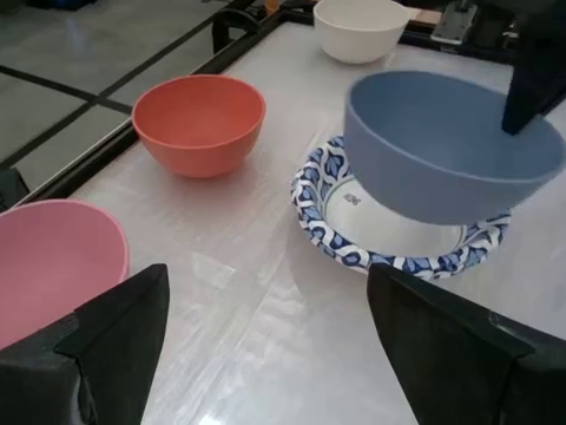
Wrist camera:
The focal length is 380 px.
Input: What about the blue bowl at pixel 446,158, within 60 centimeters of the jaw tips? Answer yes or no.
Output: yes
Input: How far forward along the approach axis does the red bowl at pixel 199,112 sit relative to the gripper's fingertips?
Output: roughly 41.2 centimeters
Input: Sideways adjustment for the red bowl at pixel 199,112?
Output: 5.5 centimeters to the left
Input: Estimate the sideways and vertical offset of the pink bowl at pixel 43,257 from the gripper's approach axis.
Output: 18.2 centimeters to the left / 9.7 centimeters down
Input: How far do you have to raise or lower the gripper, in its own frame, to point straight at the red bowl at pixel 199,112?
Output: 1.1 centimeters up
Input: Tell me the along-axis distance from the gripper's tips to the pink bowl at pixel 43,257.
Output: roughly 21.1 centimeters
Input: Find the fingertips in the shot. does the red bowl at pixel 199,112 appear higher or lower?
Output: higher
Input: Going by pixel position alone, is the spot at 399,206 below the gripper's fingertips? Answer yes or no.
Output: no
